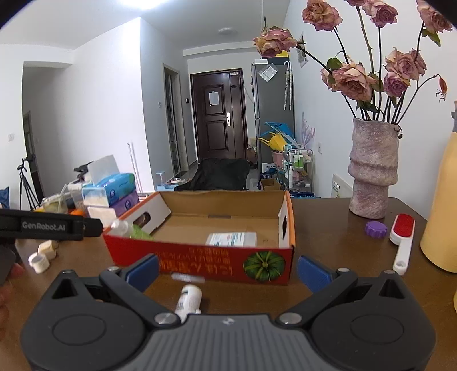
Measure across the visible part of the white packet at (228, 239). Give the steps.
Actual size ≈ 8.3 cm
Endpoints: (207, 239), (256, 239)
Apparent size = 256 − 207 = 49 px
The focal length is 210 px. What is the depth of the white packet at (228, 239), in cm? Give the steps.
Depth = focal length × actual size ÷ apparent size = 210 × 8.3 ÷ 49 = 35.6 cm
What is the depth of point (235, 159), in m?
1.77
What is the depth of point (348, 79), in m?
0.26
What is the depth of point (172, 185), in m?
3.00
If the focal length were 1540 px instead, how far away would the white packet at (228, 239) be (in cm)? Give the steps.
Depth = focal length × actual size ÷ apparent size = 1540 × 8.3 ÷ 49 = 260.9 cm
